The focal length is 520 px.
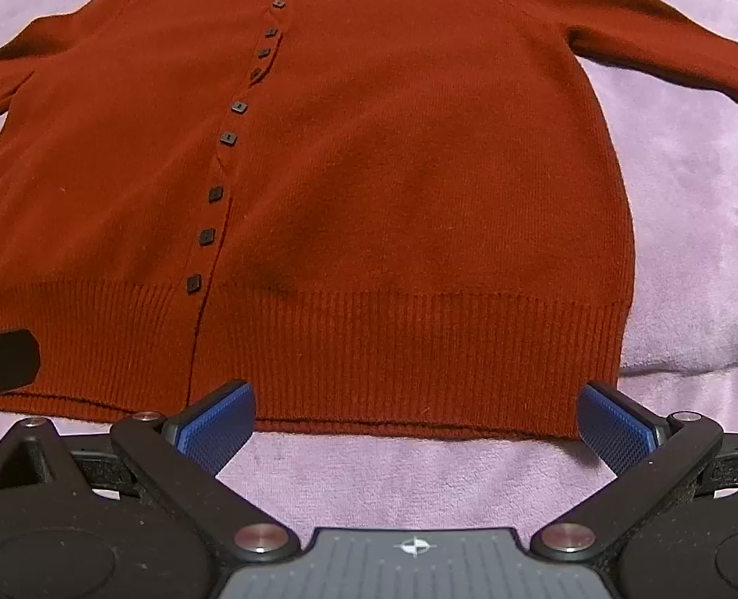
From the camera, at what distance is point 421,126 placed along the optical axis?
29.2 cm

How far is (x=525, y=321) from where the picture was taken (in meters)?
0.239

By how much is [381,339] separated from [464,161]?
0.112 m

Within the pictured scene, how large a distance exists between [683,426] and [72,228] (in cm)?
32.5

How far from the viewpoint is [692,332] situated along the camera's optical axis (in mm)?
223

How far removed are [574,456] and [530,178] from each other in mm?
151

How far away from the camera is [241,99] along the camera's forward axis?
324 millimetres

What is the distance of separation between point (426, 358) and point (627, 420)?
0.147m

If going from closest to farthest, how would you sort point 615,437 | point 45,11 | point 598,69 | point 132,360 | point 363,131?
point 615,437
point 132,360
point 363,131
point 598,69
point 45,11

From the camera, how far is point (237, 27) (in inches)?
14.81

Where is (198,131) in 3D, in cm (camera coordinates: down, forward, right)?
(-10.6, 31.1, -11.2)

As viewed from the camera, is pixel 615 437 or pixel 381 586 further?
pixel 615 437

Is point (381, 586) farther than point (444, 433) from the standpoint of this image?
No

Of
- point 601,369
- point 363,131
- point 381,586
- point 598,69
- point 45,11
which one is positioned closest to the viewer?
point 381,586

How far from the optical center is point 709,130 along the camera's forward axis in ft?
0.932

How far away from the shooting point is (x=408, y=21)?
0.360 metres

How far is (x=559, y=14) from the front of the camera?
350mm

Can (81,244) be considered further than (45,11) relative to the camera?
No

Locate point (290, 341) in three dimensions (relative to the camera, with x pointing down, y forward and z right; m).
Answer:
(0.021, 0.254, -0.039)

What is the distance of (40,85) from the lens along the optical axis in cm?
36.8

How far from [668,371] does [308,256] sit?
0.194 m

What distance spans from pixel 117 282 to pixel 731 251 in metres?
0.342

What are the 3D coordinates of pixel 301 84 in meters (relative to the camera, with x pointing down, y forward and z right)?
(-0.143, 0.326, -0.047)
